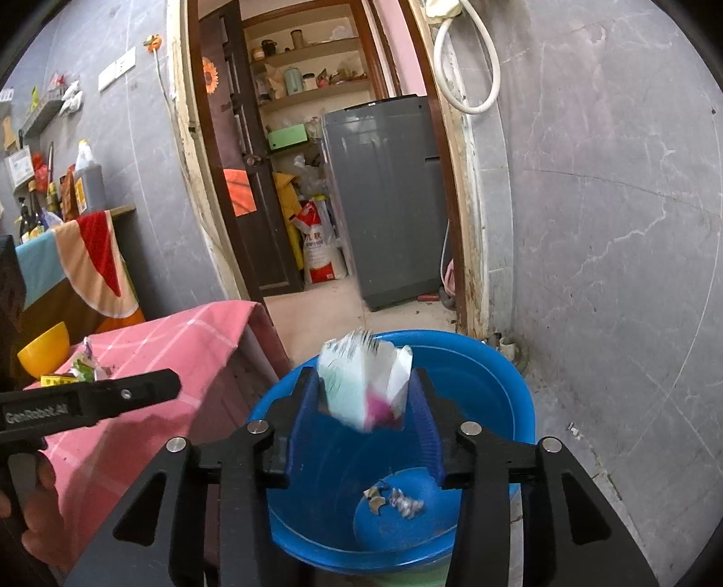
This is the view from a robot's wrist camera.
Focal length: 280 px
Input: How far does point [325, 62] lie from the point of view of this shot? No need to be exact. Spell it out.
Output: One hundred forty-nine centimetres.
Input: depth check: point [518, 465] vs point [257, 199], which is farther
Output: Point [257, 199].
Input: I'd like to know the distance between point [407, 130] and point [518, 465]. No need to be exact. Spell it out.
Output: One hundred twelve centimetres.
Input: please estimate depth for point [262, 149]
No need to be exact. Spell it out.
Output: One hundred thirty-one centimetres.
